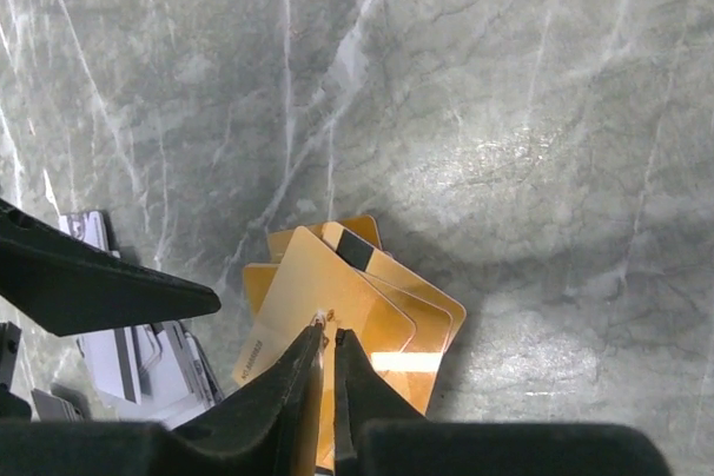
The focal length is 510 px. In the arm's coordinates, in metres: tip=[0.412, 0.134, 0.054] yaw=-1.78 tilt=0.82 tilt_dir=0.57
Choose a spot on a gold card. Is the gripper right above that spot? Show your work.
Gold card: pixel (361, 224)
Going straight down, the gripper lands at: (373, 313)
Error right in the picture ≈ -0.016 m
Error up in the picture ≈ 0.024 m
Picture right, in the arm's axes = (cos(yaw), sin(yaw)) = (cos(-1.78), sin(-1.78)) = (-0.208, -0.978)
Picture up, in the arm's axes = (-sin(yaw), cos(yaw)) = (0.978, -0.208)
Move = error right · picture right + error up · picture up = -0.016 · (-0.208, -0.978) + 0.024 · (0.978, -0.208) = (0.027, 0.011) m
New position = tip + move = (0.412, 0.134) + (0.027, 0.011) = (0.439, 0.145) m
Length of the move = √(0.027² + 0.011²) = 0.029 m
Lined up (within 0.02 m)? 0.029 ≥ 0.02, so no
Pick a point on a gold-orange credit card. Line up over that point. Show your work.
Gold-orange credit card: pixel (370, 262)
Going straight down, the gripper lands at: (373, 313)
Error right in the picture ≈ -0.002 m
Error up in the picture ≈ 0.017 m
Picture right, in the arm's axes = (cos(yaw), sin(yaw)) = (cos(-1.78), sin(-1.78)) = (-0.208, -0.978)
Picture up, in the arm's axes = (-sin(yaw), cos(yaw)) = (0.978, -0.208)
Move = error right · picture right + error up · picture up = -0.002 · (-0.208, -0.978) + 0.017 · (0.978, -0.208) = (0.017, -0.002) m
New position = tip + move = (0.412, 0.134) + (0.017, -0.002) = (0.429, 0.132) m
Length of the move = √(0.017² + (-0.002)²) = 0.017 m
Lined up to begin with (within 0.02 m)? 0.017 < 0.02, so yes
